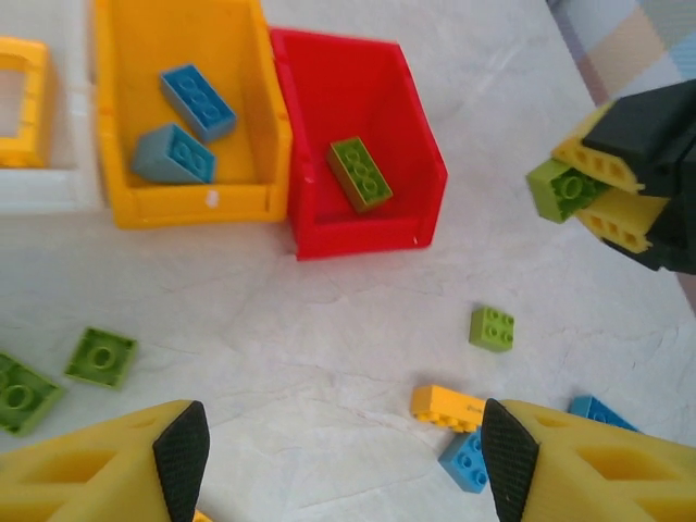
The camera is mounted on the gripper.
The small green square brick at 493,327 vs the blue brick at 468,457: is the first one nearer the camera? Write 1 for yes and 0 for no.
0
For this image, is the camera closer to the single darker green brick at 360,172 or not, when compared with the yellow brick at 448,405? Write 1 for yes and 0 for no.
0
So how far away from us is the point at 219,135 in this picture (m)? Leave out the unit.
0.357
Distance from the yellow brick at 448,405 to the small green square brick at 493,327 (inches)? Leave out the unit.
3.5
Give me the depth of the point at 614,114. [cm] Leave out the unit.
22.3
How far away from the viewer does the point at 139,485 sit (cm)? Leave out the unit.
6.4
